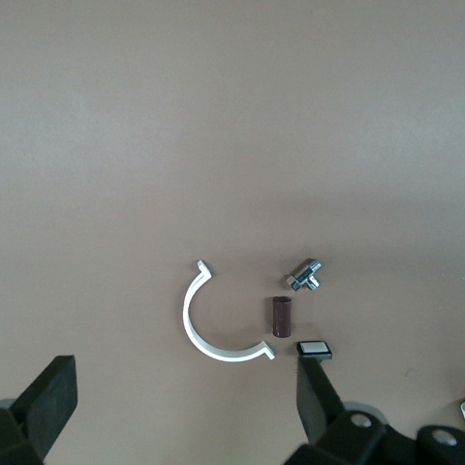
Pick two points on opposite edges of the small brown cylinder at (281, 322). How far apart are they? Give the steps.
Physical span ≈ 6.5 cm
Edges: (281, 296), (281, 337)
Span in pixels = 337 - 296 = 41 px
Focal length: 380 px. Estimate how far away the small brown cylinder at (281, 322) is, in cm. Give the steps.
Depth = focal length × physical span / span in pixels = 380 × 6.5 / 41 = 60.2 cm
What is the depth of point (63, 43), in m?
0.538
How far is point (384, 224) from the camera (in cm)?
59.7
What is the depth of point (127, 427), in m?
0.654
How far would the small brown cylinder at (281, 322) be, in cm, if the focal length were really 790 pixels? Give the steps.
Depth = focal length × physical span / span in pixels = 790 × 6.5 / 41 = 125.2 cm
